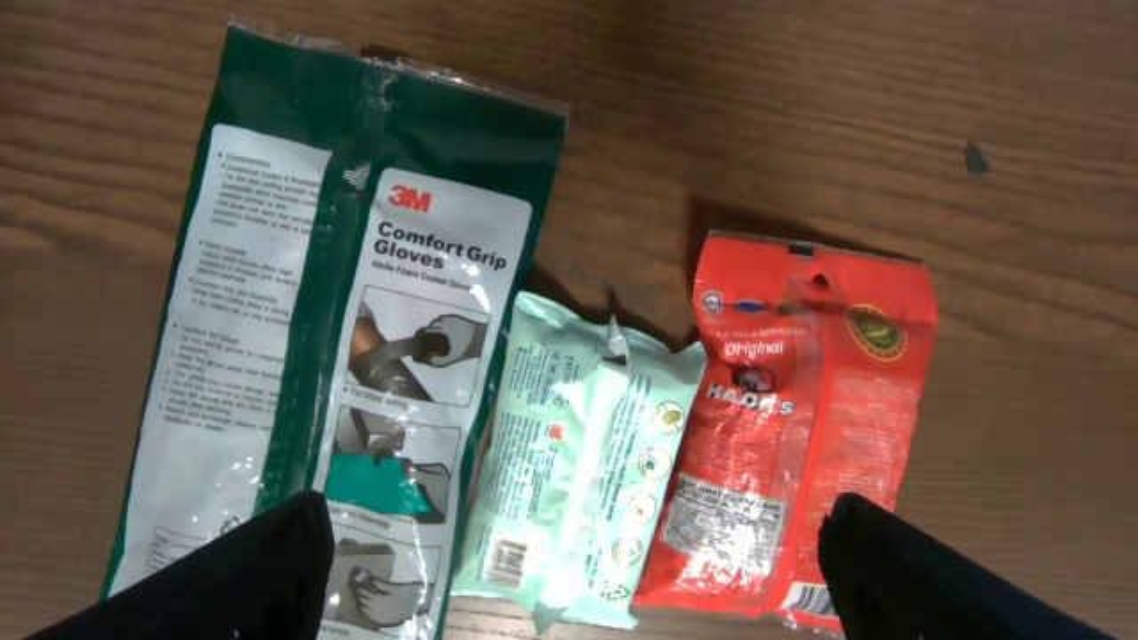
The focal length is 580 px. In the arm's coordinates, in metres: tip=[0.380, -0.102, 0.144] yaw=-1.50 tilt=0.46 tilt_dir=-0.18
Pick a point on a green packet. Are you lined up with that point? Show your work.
Green packet: pixel (598, 388)
Where the gripper would land: (529, 403)
Offset right in the image ≈ 0.027 m
Offset up in the image ≈ 0.006 m
Image right, in the arm's axes = (cos(yaw), sin(yaw)) = (cos(-1.50), sin(-1.50)) = (0.071, -0.997)
Image up, in the arm's axes = (-sin(yaw), cos(yaw)) = (0.997, 0.071)
Move = offset right * image right + offset up * image up = 0.027 * (0.071, -0.997) + 0.006 * (0.997, 0.071) = (0.008, -0.026) m
New position = tip + move = (0.380, -0.102) + (0.008, -0.026) = (0.388, -0.128) m
Length of the move = sqrt(0.008^2 + (-0.026)^2) = 0.027 m
Lined up (within 0.02 m)? 0.027 >= 0.02, so no
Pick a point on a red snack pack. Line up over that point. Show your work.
Red snack pack: pixel (815, 313)
Where the gripper would land: (529, 403)
Offset right in the image ≈ 0.114 m
Offset up in the image ≈ 0.035 m
Image right, in the arm's axes = (cos(yaw), sin(yaw)) = (cos(-1.50), sin(-1.50)) = (0.071, -0.997)
Image up, in the arm's axes = (-sin(yaw), cos(yaw)) = (0.997, 0.071)
Move = offset right * image right + offset up * image up = 0.114 * (0.071, -0.997) + 0.035 * (0.997, 0.071) = (0.043, -0.111) m
New position = tip + move = (0.380, -0.102) + (0.043, -0.111) = (0.423, -0.213) m
Length of the move = sqrt(0.043^2 + (-0.111)^2) = 0.119 m
Already lined up (within 0.02 m)? 0.119 >= 0.02, so no
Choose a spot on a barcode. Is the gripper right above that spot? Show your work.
Barcode: pixel (507, 559)
Where the gripper would land: (529, 403)
Offset right in the image ≈ -0.009 m
Offset up in the image ≈ -0.064 m
Image right, in the arm's axes = (cos(yaw), sin(yaw)) = (cos(-1.50), sin(-1.50)) = (0.071, -0.997)
Image up, in the arm's axes = (-sin(yaw), cos(yaw)) = (0.997, 0.071)
Move = offset right * image right + offset up * image up = -0.009 * (0.071, -0.997) + (-0.064) * (0.997, 0.071) = (-0.064, 0.004) m
New position = tip + move = (0.380, -0.102) + (-0.064, 0.004) = (0.316, -0.098) m
Length of the move = sqrt((-0.064)^2 + 0.004^2) = 0.064 m
Lined up (within 0.02 m)? 0.064 >= 0.02, so no
